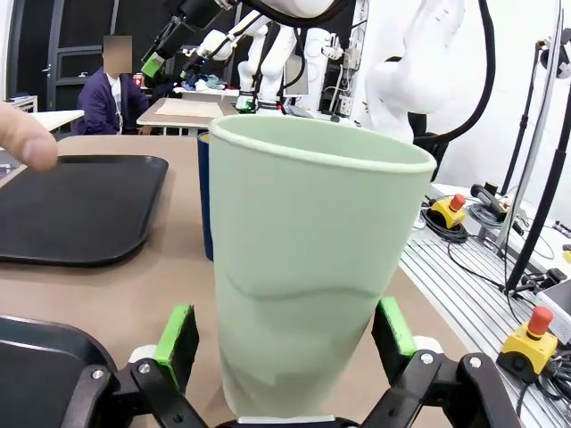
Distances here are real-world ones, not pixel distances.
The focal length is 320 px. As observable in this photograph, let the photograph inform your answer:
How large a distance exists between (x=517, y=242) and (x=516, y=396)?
53.5cm

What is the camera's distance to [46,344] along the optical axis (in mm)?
168

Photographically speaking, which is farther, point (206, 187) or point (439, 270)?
point (439, 270)

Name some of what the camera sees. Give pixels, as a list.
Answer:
- tumbler (303, 268)

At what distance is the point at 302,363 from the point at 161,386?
0.053 meters

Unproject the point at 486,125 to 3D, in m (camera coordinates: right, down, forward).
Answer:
(1.791, -0.834, 2.391)

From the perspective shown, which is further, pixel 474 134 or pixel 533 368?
pixel 474 134

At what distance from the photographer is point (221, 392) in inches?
7.00

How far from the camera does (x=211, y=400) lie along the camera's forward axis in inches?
6.74

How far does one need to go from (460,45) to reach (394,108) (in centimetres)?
286.7

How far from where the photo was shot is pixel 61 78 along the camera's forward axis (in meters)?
3.384

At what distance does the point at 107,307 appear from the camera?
0.731 ft

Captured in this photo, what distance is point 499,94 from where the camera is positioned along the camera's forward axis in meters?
2.211

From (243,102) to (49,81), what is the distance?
10.767 ft

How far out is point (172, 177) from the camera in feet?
1.628

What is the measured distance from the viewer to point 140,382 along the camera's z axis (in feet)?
0.277

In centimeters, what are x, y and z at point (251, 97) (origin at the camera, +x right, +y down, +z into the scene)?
(-25.4, -92.9, 234.2)

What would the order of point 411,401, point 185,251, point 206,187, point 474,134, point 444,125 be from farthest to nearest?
point 444,125
point 474,134
point 185,251
point 206,187
point 411,401
